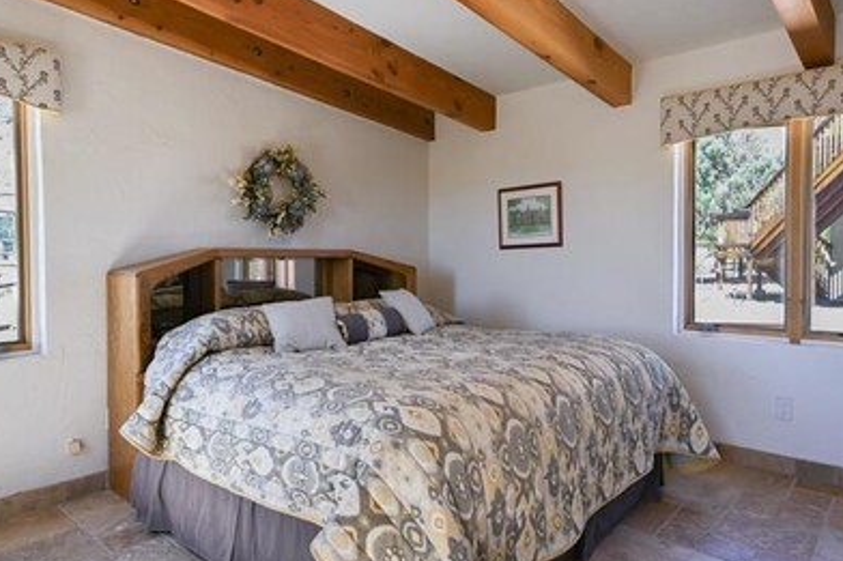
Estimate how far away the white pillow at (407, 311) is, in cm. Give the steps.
Edges: (390, 289), (427, 331)
Actual size ≈ 36.2 cm
Size in pixels = √((427 - 390)² + (331 - 289)²) = 56 px
Focal length ≈ 510 px
Distance = focal length · actual size / size in pixels = 510 · 36.2 / 56 = 329.7 cm
